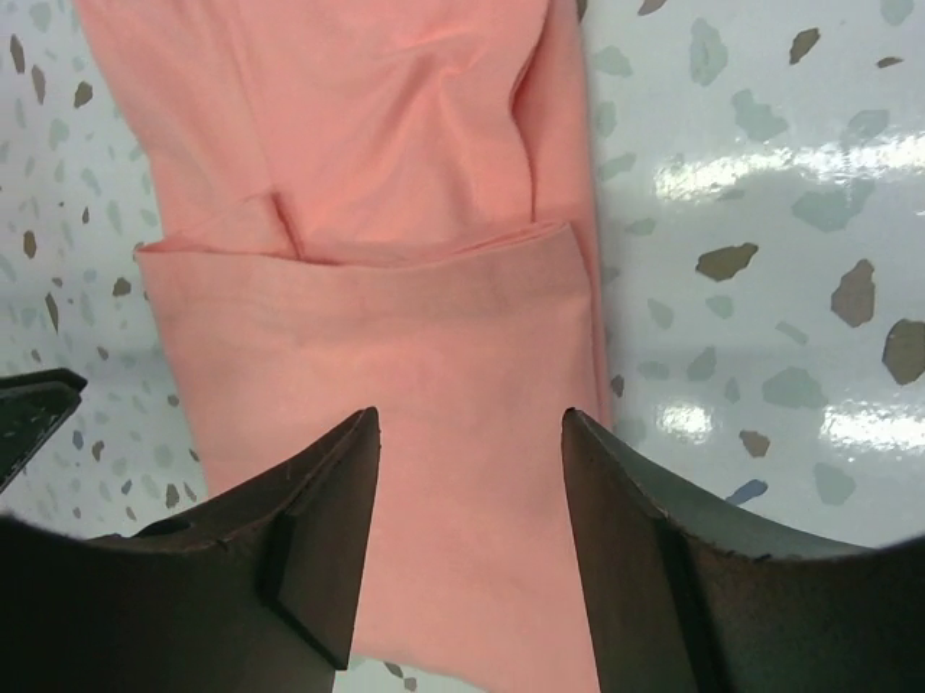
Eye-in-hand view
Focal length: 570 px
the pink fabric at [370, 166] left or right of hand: Left
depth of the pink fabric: 0.242m
